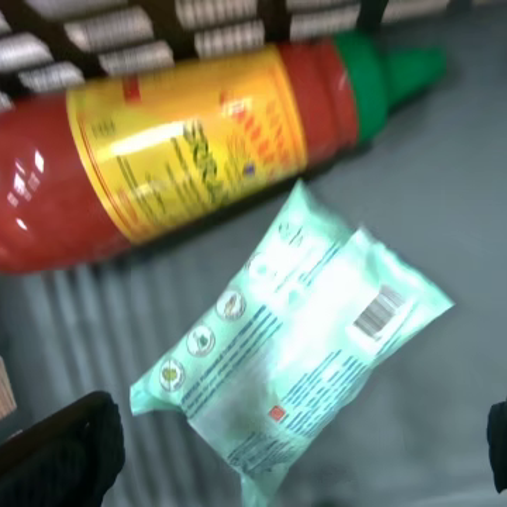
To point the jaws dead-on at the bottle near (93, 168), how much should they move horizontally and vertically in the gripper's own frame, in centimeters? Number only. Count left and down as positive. [6.9, -3.3]
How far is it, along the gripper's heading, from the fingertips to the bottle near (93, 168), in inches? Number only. 2.8
